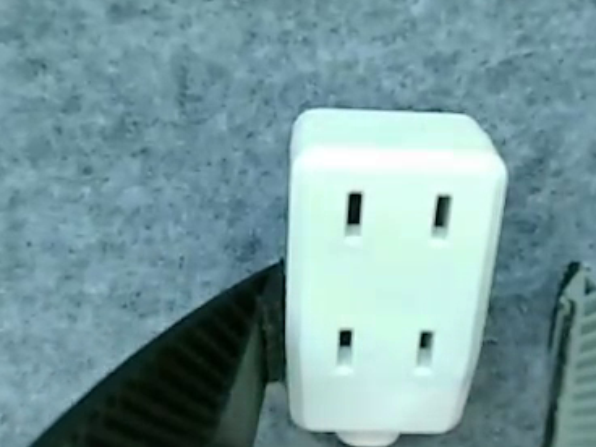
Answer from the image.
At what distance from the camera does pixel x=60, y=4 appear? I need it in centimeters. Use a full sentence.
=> Pixel x=60, y=4 sits 11.3 cm from the camera.
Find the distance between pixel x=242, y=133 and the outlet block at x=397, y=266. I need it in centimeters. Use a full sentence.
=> The actual distance between pixel x=242, y=133 and the outlet block at x=397, y=266 is close to 3.4 cm.
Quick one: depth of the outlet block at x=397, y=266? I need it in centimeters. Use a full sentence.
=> In camera coordinates, the outlet block at x=397, y=266 has a depth of 10.5 cm.
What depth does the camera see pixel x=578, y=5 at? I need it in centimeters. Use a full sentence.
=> Pixel x=578, y=5 appears at a camera distance of 10.8 cm.
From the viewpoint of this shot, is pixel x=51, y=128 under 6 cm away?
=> No.
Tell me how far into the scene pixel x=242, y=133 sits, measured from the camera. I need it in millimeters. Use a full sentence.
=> In camera coordinates, pixel x=242, y=133 has a depth of 119 mm.
